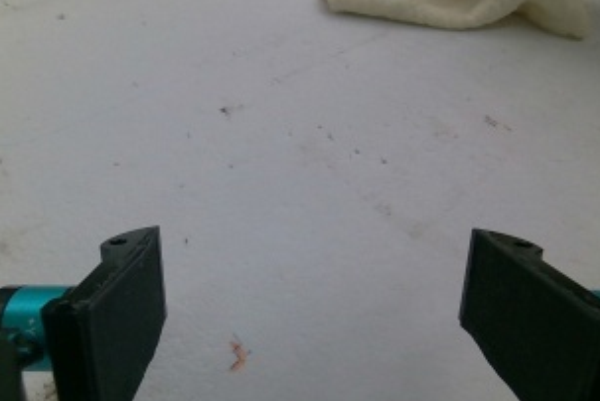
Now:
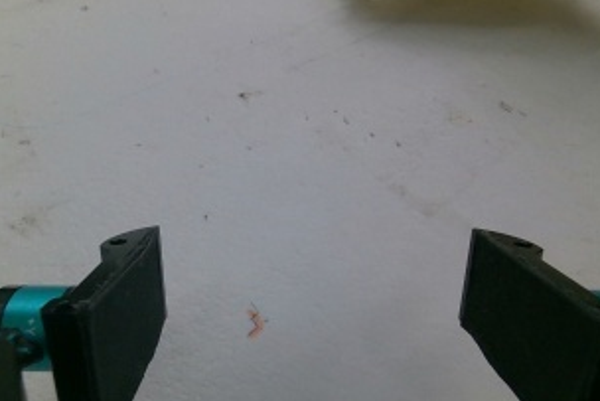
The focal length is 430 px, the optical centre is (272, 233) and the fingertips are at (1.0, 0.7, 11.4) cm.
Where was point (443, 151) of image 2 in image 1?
[429, 168]
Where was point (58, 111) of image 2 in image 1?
[32, 127]
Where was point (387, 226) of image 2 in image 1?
[373, 248]
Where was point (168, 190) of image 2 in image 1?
[147, 212]
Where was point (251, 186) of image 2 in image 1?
[234, 207]
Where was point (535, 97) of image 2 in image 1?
[521, 111]
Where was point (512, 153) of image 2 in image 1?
[498, 169]
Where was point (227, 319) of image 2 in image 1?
[210, 351]
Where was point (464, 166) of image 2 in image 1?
[450, 184]
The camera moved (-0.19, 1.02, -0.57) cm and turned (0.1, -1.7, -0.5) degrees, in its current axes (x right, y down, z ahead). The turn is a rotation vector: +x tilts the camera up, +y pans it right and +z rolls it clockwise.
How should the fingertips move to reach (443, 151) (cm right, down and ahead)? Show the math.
Same point in image 1: (429, 168)
Lens distortion: small
With the camera's turn undone = (429, 168) rotated by (-0.1, 1.7, 0.5) degrees = (444, 169)
Parallax in y = 169 - 151 = 18 px
Pixels from centre = 169 - 233 = -64 px
Depth = (focal length · move down - pixels from centre · move ahead) / parallax = (430 · 1.02 - (-64) · (-0.57)) / 18 = (438.6 - 36.48) / 18 = 402.12 / 18 = 22.3 cm
Right of the camera = (x - centre x) · depth / focal length = (443 - 272) · 22.3 / 430 = 8.9 cm
Down from the camera = (y - centre y) · depth / focal length = (151 - 233) · 22.3 / 430 = -4.3 cm
Offset = (right, down, depth) - fingertips = (8.9, -4.3, 22.3) - (1.0, 0.7, 11.4) = (7.9, -5.0, 10.9) cm
Is that point where the fingertips would close? no
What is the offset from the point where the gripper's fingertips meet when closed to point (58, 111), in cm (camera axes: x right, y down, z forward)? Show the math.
Same point in image 1: (32, 127)
Lens distortion: small
With the camera's turn undone = (32, 127) rotated by (-0.1, 1.7, 0.5) degrees = (49, 127)
Parallax in y = 127 - 111 = 16 px
Pixels from centre = 127 - 233 = -106 px
Depth = (focal length · move down - pixels from centre · move ahead) / parallax = (430 · 1.02 - (-106) · (-0.57)) / 16 = (438.6 - 60.42) / 16 = 378.18 / 16 = 23.6 cm
Right of the camera = (x - centre x) · depth / focal length = (58 - 272) · 23.6 / 430 = -11.7 cm
Down from the camera = (y - centre y) · depth / focal length = (111 - 233) · 23.6 / 430 = -6.7 cm
Offset = (right, down, depth) - fingertips = (-11.7, -6.7, 23.6) - (1.0, 0.7, 11.4) = (-12.7, -7.4, 12.2) cm
Is that point where the fingertips would close? no
